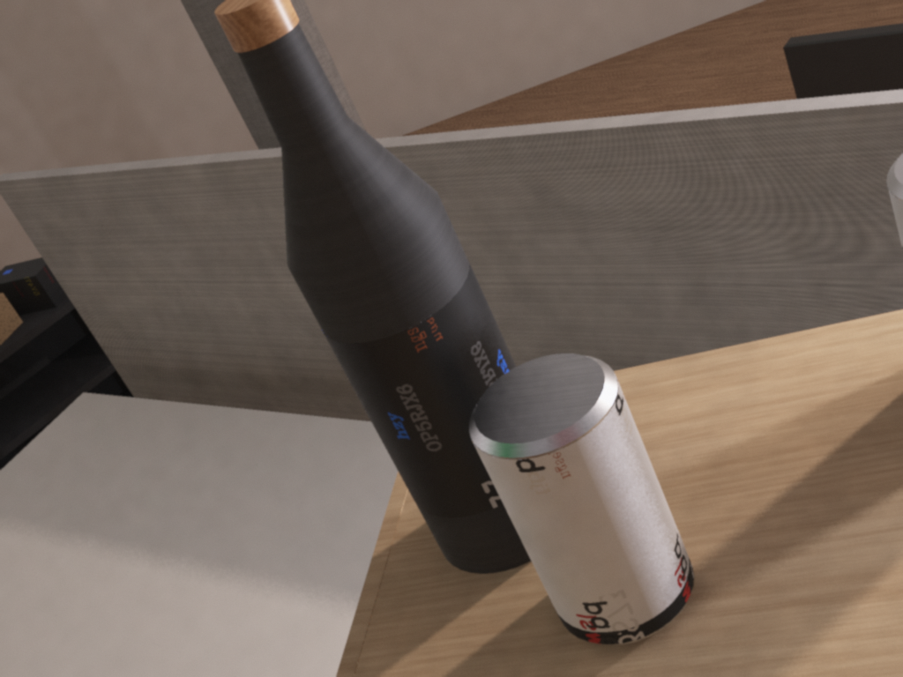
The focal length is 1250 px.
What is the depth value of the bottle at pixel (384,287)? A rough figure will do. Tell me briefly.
I'd say 21 inches.

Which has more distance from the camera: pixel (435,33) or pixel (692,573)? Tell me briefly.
My answer is pixel (435,33).

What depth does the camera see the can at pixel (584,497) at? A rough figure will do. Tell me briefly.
About 20 inches from the camera.

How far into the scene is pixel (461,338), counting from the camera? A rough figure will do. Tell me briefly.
The depth is 22 inches.

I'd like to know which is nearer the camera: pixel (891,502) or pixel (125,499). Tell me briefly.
Looks like pixel (891,502).

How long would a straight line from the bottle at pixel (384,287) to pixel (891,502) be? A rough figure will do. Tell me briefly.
The distance is about 10 inches.

